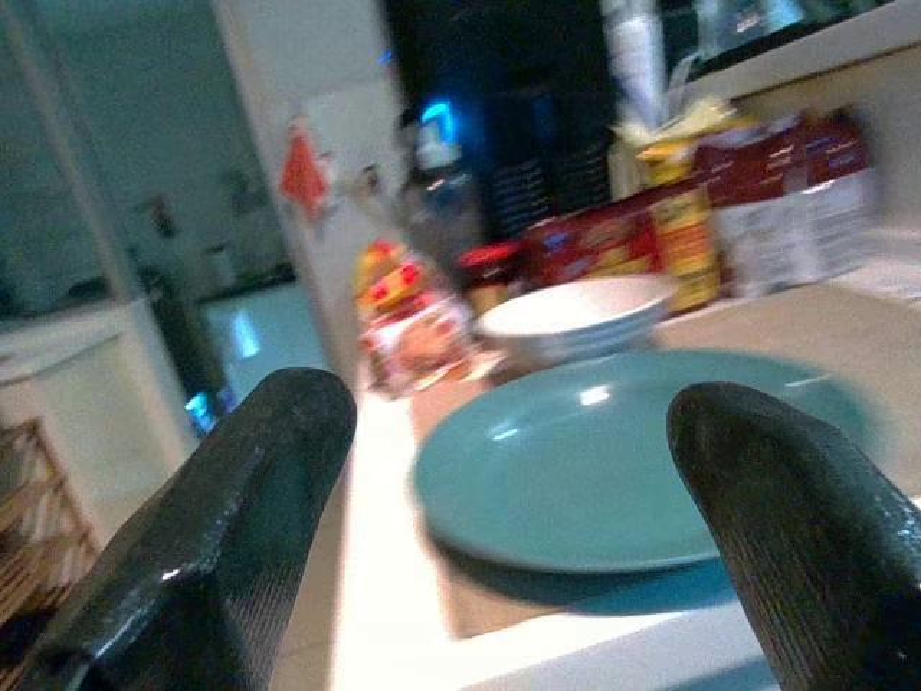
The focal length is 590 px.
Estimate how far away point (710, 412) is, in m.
0.089
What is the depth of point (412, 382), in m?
0.542
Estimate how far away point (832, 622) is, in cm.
6.4
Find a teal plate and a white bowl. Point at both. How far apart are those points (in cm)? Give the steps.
Teal plate: at (549, 475), depth: about 33.6 cm
White bowl: at (577, 310), depth: about 52.6 cm
Gap in the image plane: about 11.8 cm
Depth gap = 52.6 - 33.6 = 19.0 cm
Total distance = sqrt(gap in the image plane^2 + depth gap^2) = sqrt(11.8^2 + 19.0^2) = 22.4 cm
